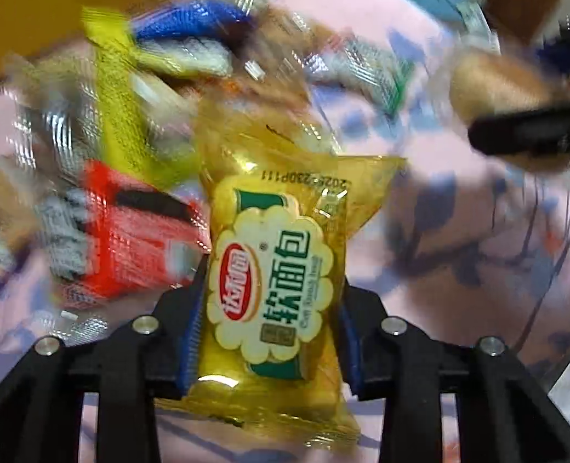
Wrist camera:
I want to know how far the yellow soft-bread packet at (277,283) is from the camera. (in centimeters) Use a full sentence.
From the viewpoint of this photo, the yellow soft-bread packet at (277,283) is 8.6 centimeters away.
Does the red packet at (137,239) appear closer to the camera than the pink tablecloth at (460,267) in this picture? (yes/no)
Yes.
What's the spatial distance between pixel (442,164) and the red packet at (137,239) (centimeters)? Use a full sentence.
The estimated distance from the red packet at (137,239) to pixel (442,164) is 20.6 centimeters.
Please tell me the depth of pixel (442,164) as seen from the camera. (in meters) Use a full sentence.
In this image, the depth of pixel (442,164) is roughly 0.224 meters.
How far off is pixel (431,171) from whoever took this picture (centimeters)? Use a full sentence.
Seen from the camera, pixel (431,171) lies at a depth of 22.1 centimeters.
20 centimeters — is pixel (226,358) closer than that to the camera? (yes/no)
Yes.
